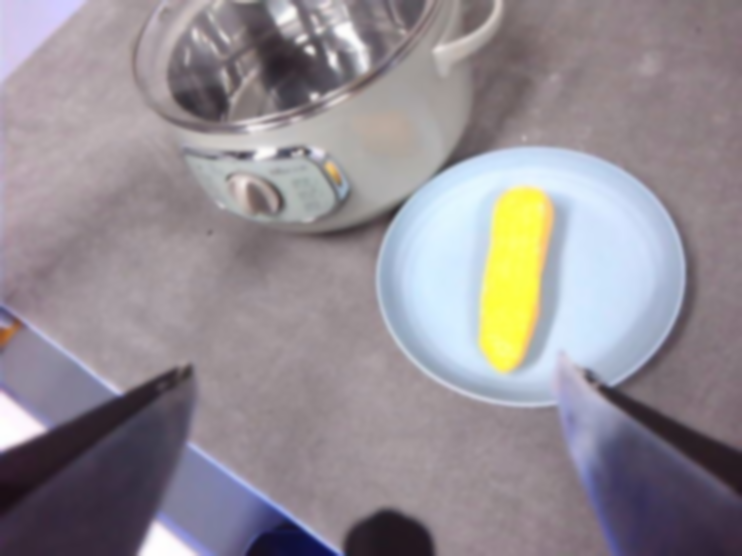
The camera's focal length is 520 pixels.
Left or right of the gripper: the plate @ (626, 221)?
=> right
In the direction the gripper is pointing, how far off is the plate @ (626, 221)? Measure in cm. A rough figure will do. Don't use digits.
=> twenty-four centimetres
